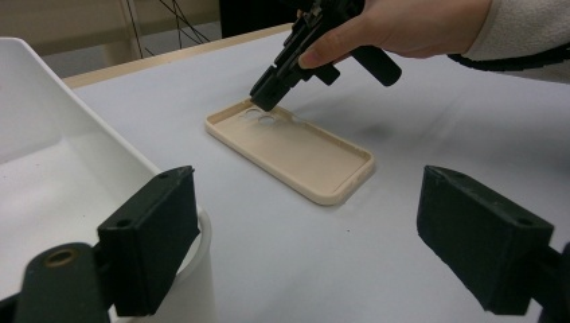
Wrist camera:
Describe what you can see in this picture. A hand holds a black device over a beige phone case on a white table, with a white container on the left and my dark gripper fingers at the lower edges.
Which is the more faraway one, the spot at pixel (x=412, y=39) or the spot at pixel (x=467, y=167)? Answer in JSON. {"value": "spot at pixel (x=467, y=167)"}
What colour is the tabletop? The tabletop is white.
Compute the depth of the phone case at (x=296, y=152) in camera coordinates. Answer in centimeters. Answer in JSON. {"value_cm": 29.3}
Give me the direct distance from the spot at pixel (x=187, y=38) to the phone case at (x=296, y=152). Answer in centimeters. Answer in JSON. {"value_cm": 172.9}
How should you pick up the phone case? I should wait until the person's hand is clear, then grip the case gently by its two long sides so it doesn't bend much.
Guess how far the spot at pixel (x=187, y=38) is from the lens. Answer in centimeters. Answer in JSON. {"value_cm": 174.3}
